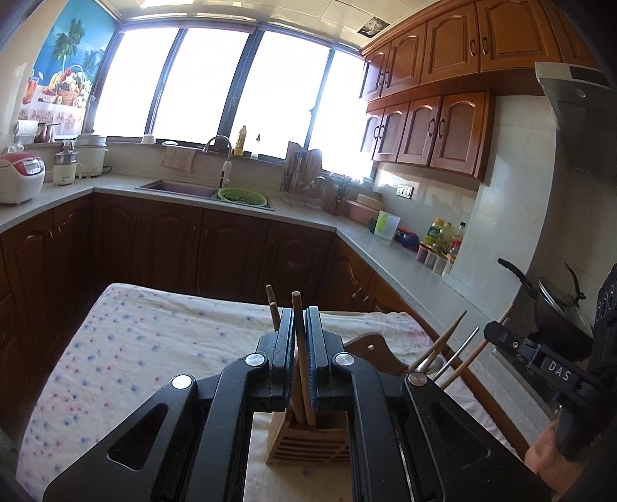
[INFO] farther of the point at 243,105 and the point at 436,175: the point at 243,105
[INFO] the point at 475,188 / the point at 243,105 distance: 1.685 meters
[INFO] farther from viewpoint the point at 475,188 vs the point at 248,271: the point at 248,271
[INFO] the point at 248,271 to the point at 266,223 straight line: 0.287 meters
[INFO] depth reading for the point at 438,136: 0.907 meters
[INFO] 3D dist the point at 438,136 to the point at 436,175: 0.245 meters
